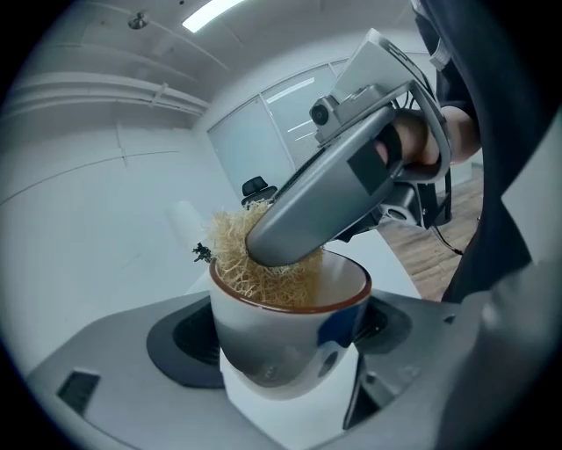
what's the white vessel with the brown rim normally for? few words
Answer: Holding drinks or food
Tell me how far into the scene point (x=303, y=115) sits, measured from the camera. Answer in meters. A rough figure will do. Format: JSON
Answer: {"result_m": 1.6}
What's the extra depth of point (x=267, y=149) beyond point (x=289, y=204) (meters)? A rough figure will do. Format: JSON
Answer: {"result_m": 1.9}
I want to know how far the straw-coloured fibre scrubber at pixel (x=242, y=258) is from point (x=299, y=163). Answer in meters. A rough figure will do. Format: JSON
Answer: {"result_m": 2.1}
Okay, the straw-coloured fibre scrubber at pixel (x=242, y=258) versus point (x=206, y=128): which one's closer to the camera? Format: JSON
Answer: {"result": "straw-coloured fibre scrubber at pixel (x=242, y=258)"}
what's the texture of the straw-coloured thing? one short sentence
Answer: It's a rough, tangled mass of thin, wiry fibres.
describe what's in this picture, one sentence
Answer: A fisheye view of a grey hand-held gripper pushing a tangled straw-coloured fibre scrubber into a white cup with a brown rim, in a white-walled room.
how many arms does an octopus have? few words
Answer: Eight arms
